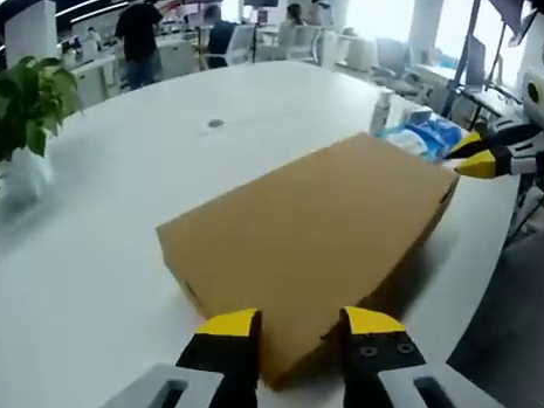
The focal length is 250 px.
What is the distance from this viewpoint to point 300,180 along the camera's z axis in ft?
0.789

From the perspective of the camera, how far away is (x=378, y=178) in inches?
9.51

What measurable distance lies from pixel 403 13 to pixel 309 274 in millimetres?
5287

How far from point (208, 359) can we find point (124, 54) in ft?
9.517

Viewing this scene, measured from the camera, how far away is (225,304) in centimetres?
14.6

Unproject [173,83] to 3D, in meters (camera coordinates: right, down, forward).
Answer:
(-0.407, -0.474, 0.852)

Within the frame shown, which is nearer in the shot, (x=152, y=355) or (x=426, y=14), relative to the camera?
(x=152, y=355)

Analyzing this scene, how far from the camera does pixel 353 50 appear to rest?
12.859 feet

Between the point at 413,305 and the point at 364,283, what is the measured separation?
0.138 metres

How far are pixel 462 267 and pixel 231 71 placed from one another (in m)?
1.048

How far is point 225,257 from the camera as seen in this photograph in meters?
0.175

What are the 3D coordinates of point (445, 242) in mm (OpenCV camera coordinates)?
(248, 58, 290)

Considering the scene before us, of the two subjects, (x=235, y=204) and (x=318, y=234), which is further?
(x=235, y=204)

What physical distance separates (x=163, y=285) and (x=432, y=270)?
1.076ft

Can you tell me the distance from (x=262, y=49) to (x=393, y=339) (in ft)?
12.433

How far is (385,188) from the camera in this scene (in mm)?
229

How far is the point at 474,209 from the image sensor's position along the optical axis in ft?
1.109

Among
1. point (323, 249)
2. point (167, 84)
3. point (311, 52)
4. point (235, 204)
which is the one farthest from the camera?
point (311, 52)

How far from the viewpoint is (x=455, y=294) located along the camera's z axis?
22.9cm

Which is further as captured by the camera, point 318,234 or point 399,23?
point 399,23

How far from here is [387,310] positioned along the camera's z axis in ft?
0.750

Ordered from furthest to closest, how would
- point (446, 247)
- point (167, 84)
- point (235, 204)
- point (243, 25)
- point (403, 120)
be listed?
1. point (243, 25)
2. point (167, 84)
3. point (403, 120)
4. point (446, 247)
5. point (235, 204)

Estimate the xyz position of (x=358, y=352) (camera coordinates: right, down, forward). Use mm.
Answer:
(28, 52, 71)
